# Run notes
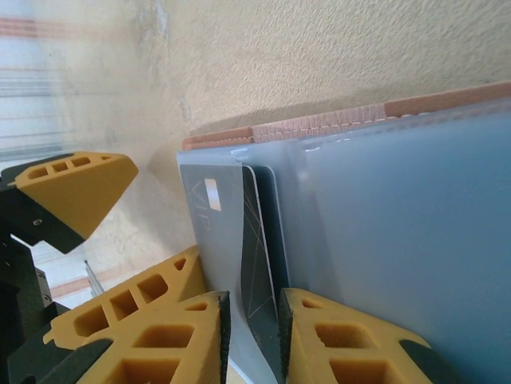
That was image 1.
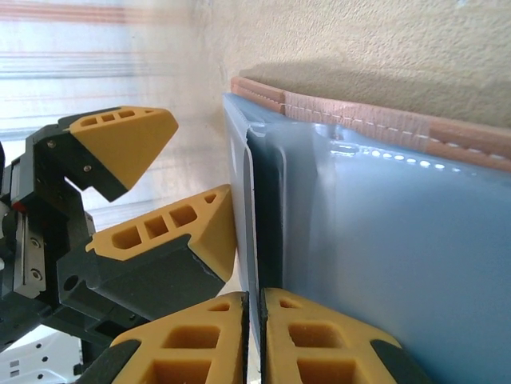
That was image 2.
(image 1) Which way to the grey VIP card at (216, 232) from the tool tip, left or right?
Left.
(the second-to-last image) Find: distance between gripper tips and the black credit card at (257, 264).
12 millimetres.
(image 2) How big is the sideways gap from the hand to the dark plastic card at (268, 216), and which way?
Right: 4 millimetres.
